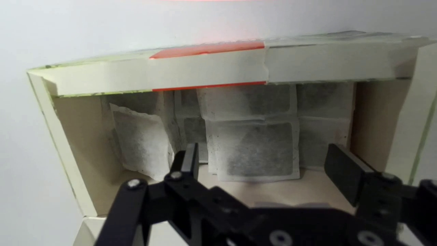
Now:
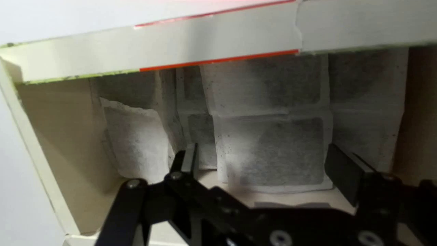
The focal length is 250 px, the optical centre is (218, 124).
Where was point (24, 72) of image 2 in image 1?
[59, 88]
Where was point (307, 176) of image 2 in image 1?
[280, 169]
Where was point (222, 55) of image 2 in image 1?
[213, 82]
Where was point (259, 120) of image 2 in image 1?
[242, 124]
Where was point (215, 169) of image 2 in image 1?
[207, 163]
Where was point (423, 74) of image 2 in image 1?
[365, 91]
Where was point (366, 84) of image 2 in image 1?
[324, 98]
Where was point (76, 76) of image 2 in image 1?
[102, 93]
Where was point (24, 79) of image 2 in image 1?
[59, 93]
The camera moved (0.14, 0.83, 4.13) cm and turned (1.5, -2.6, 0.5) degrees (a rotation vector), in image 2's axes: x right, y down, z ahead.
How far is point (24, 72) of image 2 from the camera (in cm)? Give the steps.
Match in image 1: (59, 88)
Lens distortion: small
Without the rotation = (59, 88) rotated by (-1.5, 2.6, -0.5) degrees = (75, 97)
Disparity in x = 75 - 24 = 51 px
Pixels from centre = 75 - 218 = -143 px
Depth = (focal length * move right - pixels from centre * move ahead) / disparity = (250 * 0.14 - (-143) * 4.13) / 51 = (35 - (-590.59)) / 51 = 625.59 / 51 = 12.3 cm
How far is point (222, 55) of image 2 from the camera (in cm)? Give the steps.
Match in image 1: (213, 82)
Lens distortion: small
Without the rotation = (213, 82) rotated by (-1.5, 2.6, -0.5) degrees = (224, 89)
Disparity in y = 89 - 55 = 34 px
Pixels from centre = 89 - 124 = -35 px
Depth = (focal length * move down - pixels from centre * move ahead) / disparity = (250 * 0.83 - (-35) * 4.13) / 34 = (207.5 - (-144.55)) / 34 = 352.05 / 34 = 10.4 cm
